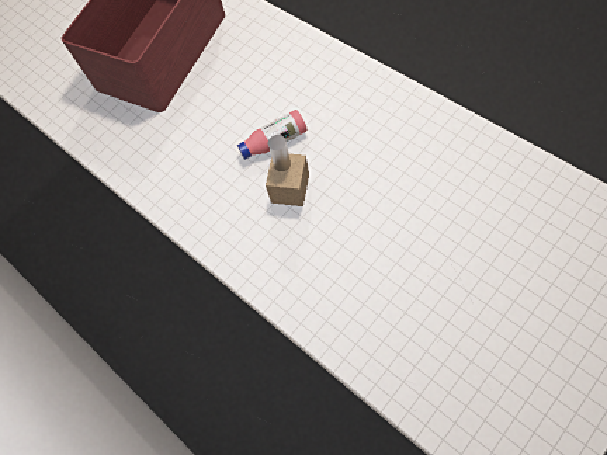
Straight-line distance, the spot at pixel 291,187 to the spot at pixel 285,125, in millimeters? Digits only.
136
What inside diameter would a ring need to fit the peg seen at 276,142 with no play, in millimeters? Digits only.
28
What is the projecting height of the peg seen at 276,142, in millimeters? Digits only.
66
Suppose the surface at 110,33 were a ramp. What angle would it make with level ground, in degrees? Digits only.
90
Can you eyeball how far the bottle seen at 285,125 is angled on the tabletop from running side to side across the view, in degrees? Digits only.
29
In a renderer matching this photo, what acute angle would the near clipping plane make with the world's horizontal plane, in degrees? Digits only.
24
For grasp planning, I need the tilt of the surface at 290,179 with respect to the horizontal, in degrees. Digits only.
1
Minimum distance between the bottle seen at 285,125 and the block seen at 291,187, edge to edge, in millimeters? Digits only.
34
